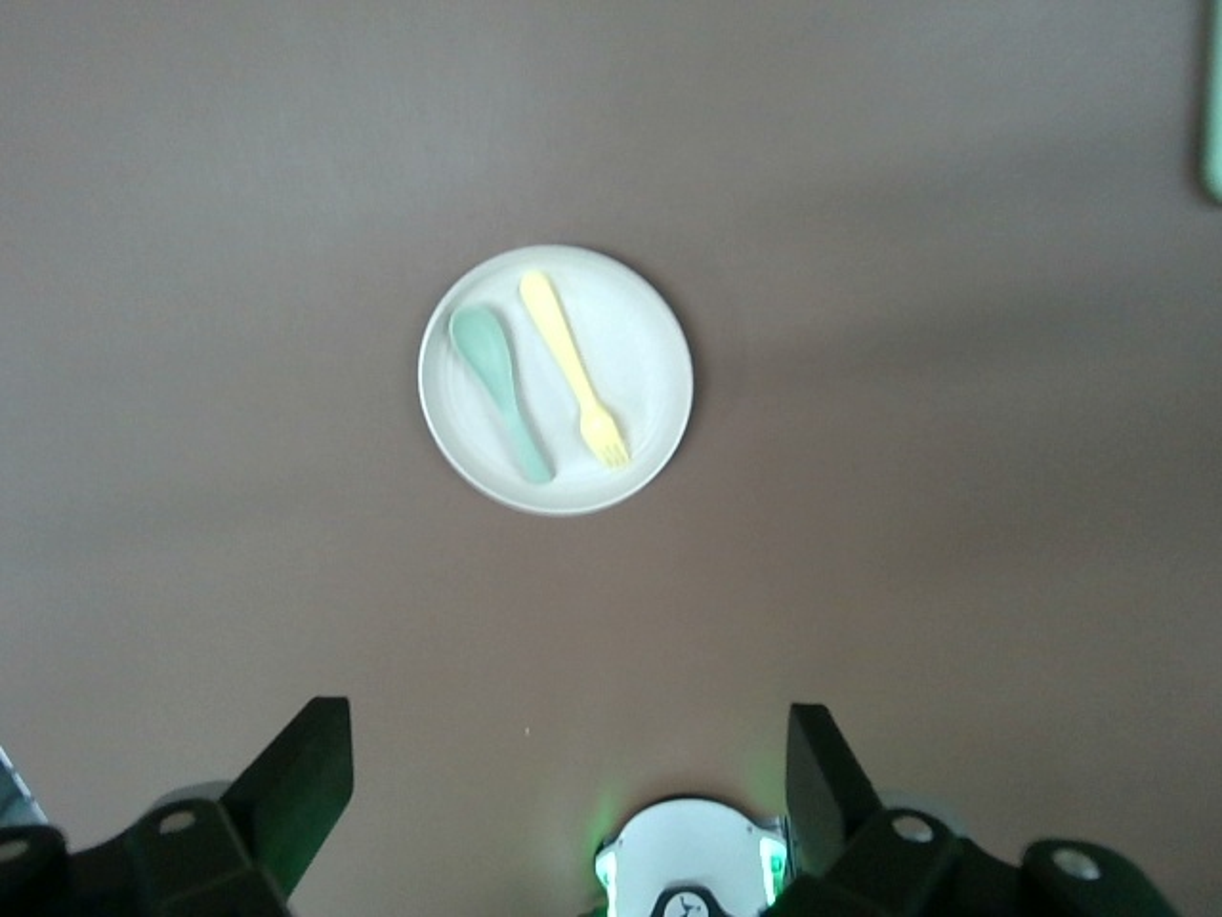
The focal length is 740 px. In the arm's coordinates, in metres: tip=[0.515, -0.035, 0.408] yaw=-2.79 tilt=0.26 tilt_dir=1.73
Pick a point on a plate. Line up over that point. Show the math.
Plate: pixel (631, 339)
Where the gripper would land: (627, 369)
Gap right in the image: about 0.003 m
Gap up in the image: about 0.023 m
Image right, in the arm's axes = (cos(yaw), sin(yaw)) = (cos(-2.79), sin(-2.79)) = (-0.939, -0.344)
Image up, in the arm's axes = (-sin(yaw), cos(yaw)) = (0.344, -0.939)
Move = gap right * image right + gap up * image up = 0.003 * (-0.939, -0.344) + 0.023 * (0.344, -0.939) = (0.005, -0.023) m
Goal = tip + move = (0.515, -0.035) + (0.005, -0.023) = (0.520, -0.058) m
Length of the move = sqrt(0.005^2 + (-0.023)^2) = 0.024 m
Lined up before moving (within 0.02 m)? 0.024 >= 0.02, so no
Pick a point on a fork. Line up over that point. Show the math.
Fork: pixel (600, 430)
Where the gripper would land: (627, 369)
Gap right in the image: about -0.020 m
Gap up in the image: about -0.044 m
Image right, in the arm's axes = (cos(yaw), sin(yaw)) = (cos(-2.79), sin(-2.79)) = (-0.939, -0.344)
Image up, in the arm's axes = (-sin(yaw), cos(yaw)) = (0.344, -0.939)
Move = gap right * image right + gap up * image up = -0.020 * (-0.939, -0.344) + (-0.044) * (0.344, -0.939) = (0.004, 0.048) m
Goal = tip + move = (0.515, -0.035) + (0.004, 0.048) = (0.519, 0.013) m
Length of the move = sqrt(0.004^2 + 0.048^2) = 0.048 m
Lined up before moving (within 0.02 m)? 0.048 >= 0.02, so no
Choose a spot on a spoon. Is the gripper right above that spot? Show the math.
Spoon: pixel (478, 333)
Where the gripper would land: (627, 369)
Gap right in the image: about -0.105 m
Gap up in the image: about 0.030 m
Image right, in the arm's axes = (cos(yaw), sin(yaw)) = (cos(-2.79), sin(-2.79)) = (-0.939, -0.344)
Image up, in the arm's axes = (-sin(yaw), cos(yaw)) = (0.344, -0.939)
Move = gap right * image right + gap up * image up = -0.105 * (-0.939, -0.344) + 0.030 * (0.344, -0.939) = (0.109, 0.008) m
Goal = tip + move = (0.515, -0.035) + (0.109, 0.008) = (0.624, -0.027) m
Length of the move = sqrt(0.109^2 + 0.008^2) = 0.109 m
Lined up (within 0.02 m)? 0.109 >= 0.02, so no
